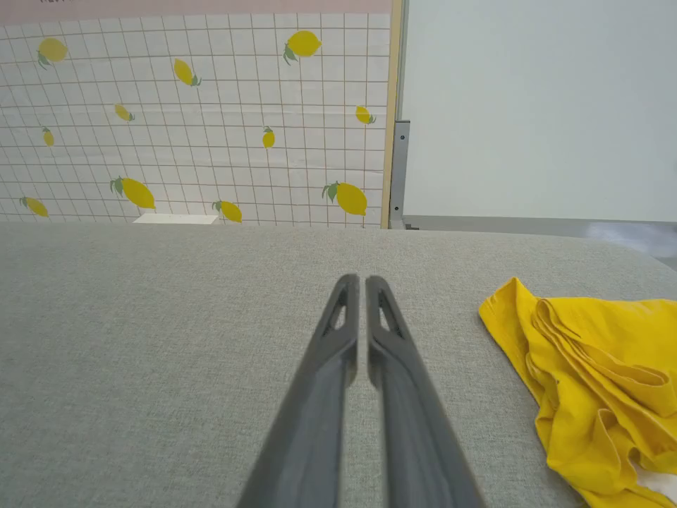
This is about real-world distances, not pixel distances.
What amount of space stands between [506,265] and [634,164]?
38.26 inches

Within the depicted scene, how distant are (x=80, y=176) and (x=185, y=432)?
1.03 m

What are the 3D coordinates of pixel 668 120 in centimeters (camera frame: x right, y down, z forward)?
(91.2, -37.0, 89.9)

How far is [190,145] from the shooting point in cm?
88.2

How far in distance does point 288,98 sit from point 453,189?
21.90 inches

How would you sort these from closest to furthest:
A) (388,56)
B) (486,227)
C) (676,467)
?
(676,467) → (388,56) → (486,227)

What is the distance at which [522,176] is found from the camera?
1017 mm

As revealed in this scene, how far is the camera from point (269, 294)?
30.1cm

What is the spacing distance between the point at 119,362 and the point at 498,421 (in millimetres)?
245

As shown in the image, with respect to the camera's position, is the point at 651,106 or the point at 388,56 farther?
the point at 651,106

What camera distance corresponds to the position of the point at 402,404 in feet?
0.21

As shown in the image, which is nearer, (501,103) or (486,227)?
(501,103)

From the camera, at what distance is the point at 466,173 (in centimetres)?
102.7

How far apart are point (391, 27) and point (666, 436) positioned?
79.1cm

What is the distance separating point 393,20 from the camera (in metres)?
0.70

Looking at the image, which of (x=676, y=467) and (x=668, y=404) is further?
(x=668, y=404)

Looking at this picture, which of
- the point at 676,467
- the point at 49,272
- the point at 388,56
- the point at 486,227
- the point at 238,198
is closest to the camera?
the point at 676,467

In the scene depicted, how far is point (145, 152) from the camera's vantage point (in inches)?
35.47

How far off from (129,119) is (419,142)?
2.499 ft

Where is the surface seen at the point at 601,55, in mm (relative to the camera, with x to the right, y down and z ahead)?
(672, -507, 840)

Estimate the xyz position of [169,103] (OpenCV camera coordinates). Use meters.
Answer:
(-0.401, -0.359, 0.832)

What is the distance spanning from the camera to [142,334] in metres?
0.26

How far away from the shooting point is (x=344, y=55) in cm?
74.7
